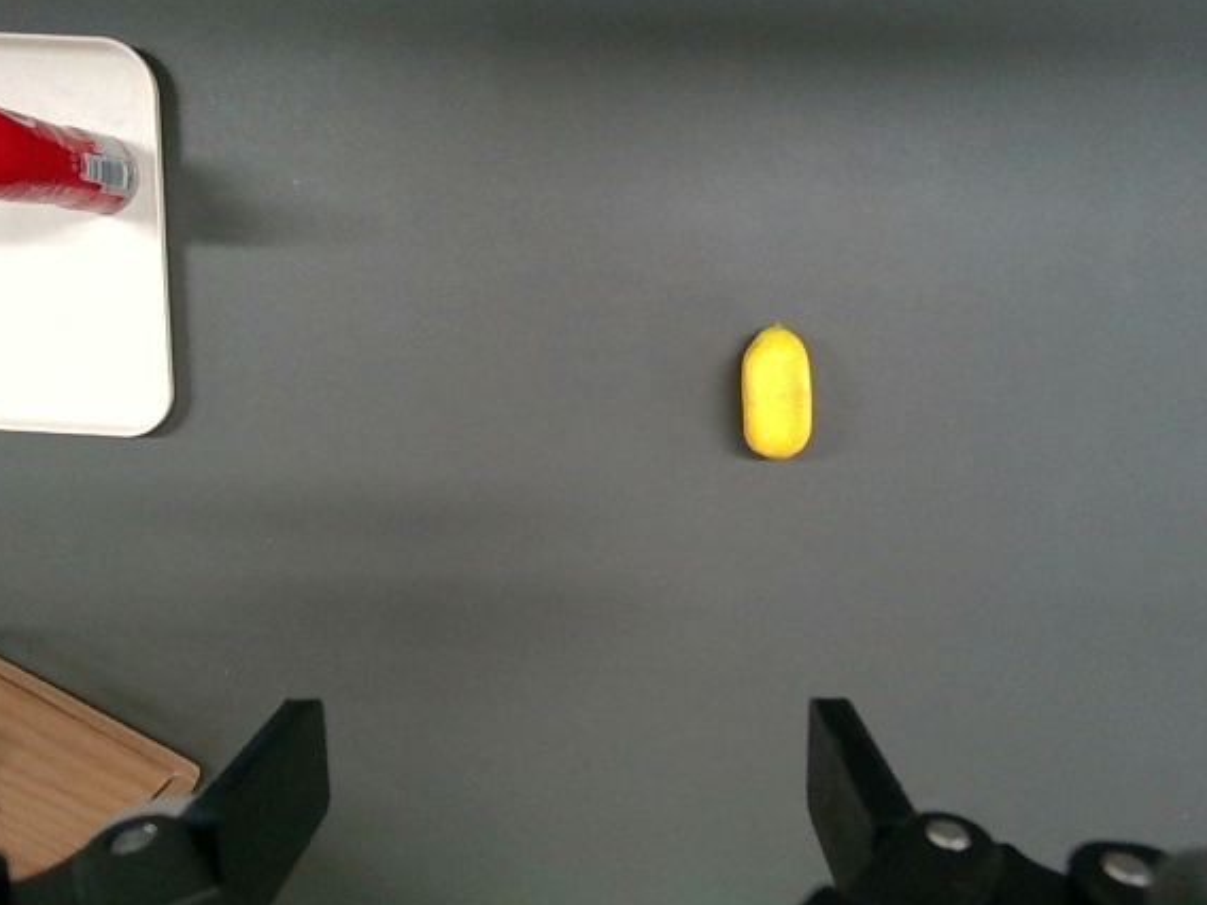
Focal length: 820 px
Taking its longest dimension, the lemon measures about 3.5 inches.
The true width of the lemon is 1.9 inches.
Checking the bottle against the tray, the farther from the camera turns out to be the tray.
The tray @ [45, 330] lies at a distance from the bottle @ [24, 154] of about 6.6 inches.
